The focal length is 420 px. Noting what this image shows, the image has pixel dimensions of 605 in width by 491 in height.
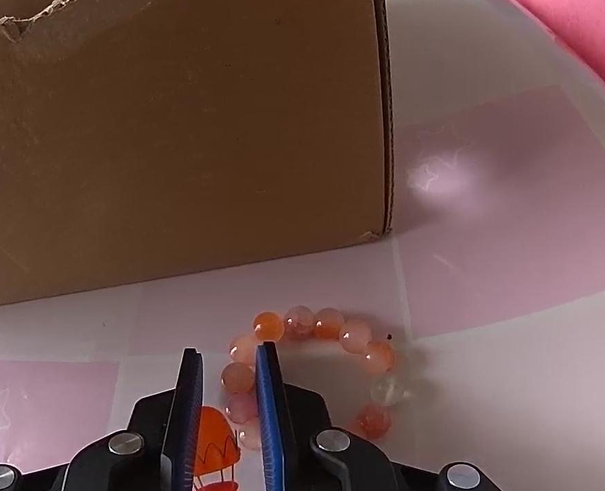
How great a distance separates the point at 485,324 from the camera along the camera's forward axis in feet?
0.393

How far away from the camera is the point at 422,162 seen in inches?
6.42

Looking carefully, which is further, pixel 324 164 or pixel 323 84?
pixel 324 164

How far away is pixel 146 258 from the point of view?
141 mm

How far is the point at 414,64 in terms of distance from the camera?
0.200 m

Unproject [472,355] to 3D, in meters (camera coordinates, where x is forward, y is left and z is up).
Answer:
(0.115, -0.051, -0.032)

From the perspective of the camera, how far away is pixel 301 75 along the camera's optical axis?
9.3 cm

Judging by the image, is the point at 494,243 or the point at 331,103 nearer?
the point at 331,103

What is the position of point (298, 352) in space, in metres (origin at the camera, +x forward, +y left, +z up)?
(0.128, 0.001, -0.033)

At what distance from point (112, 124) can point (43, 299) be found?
0.105 meters

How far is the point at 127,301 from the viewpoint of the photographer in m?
0.150

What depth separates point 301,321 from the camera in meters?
0.130

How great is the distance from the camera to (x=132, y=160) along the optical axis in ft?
0.346

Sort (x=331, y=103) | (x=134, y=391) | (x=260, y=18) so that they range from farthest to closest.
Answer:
(x=134, y=391)
(x=331, y=103)
(x=260, y=18)

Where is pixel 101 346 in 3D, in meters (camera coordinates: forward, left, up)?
(0.140, 0.074, -0.038)

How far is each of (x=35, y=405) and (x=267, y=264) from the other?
0.105m

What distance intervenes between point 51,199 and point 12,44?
53mm

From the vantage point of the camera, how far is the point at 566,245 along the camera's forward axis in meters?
0.126

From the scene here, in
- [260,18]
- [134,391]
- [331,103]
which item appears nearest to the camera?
[260,18]

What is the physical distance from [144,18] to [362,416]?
0.112 m

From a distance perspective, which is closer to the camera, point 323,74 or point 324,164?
point 323,74

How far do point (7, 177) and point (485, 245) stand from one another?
154mm
